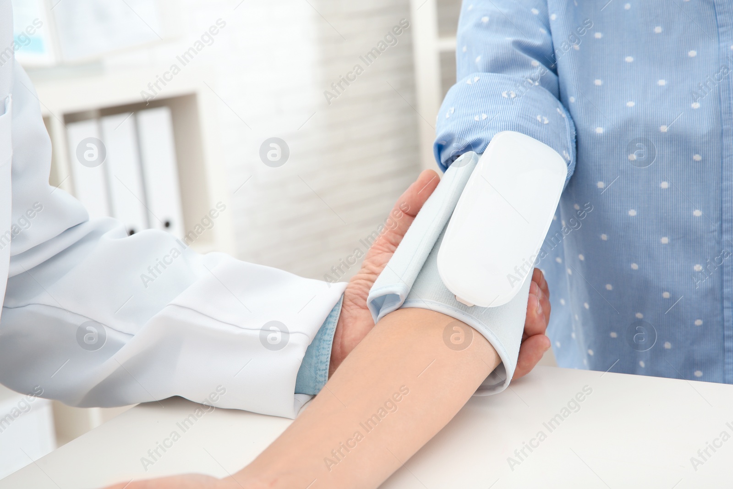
Input: Is the white monitor device nearer to the camera than the binder on shelf @ (161, 170), or the other way round? Return JSON.
Output: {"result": "white monitor device"}
Input: Planning a pinch grasp: is the blood pressure cuff @ (430, 288) narrower than the 3 in finger gap? Return JSON.
Output: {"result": false}
Input: Would a 6 in slot accommodate the white monitor device widthwise? Return JSON.
Output: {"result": true}
